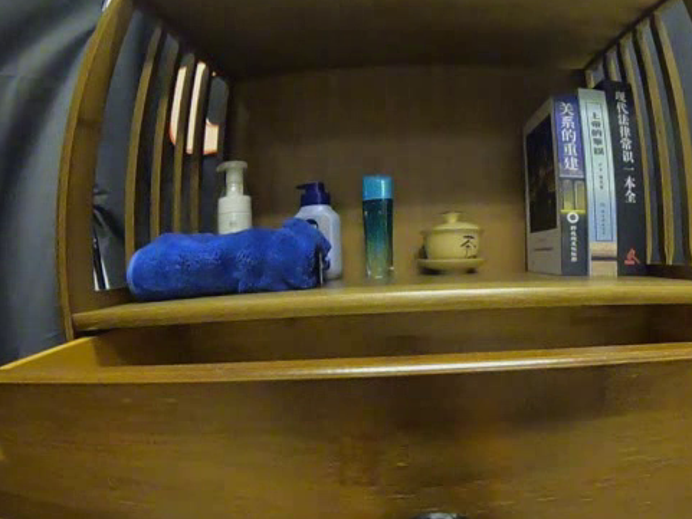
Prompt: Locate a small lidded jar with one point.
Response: (451,243)

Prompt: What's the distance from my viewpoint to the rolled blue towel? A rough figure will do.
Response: about 40 cm

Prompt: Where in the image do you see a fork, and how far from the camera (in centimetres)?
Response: not in view

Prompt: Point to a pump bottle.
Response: (235,199)

